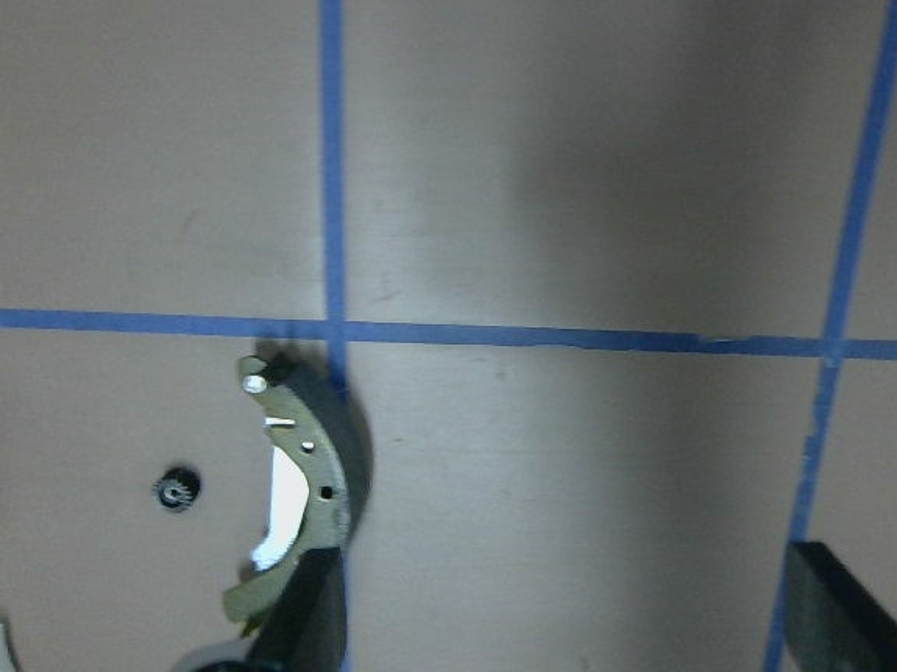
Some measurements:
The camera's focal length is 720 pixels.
gripper opening for the small black toothed bearing gear (meters): 0.023
